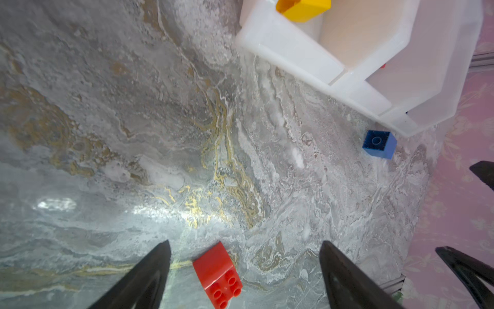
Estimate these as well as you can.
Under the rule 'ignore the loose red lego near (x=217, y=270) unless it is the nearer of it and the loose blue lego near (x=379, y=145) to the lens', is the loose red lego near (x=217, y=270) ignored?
no
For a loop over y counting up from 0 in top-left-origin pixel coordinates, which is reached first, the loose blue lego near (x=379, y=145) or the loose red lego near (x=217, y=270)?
the loose blue lego
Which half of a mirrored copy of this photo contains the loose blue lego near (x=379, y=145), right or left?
left
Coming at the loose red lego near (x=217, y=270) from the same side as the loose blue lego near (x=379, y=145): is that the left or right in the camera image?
right
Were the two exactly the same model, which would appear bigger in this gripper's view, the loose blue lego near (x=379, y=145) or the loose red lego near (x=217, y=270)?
the loose red lego
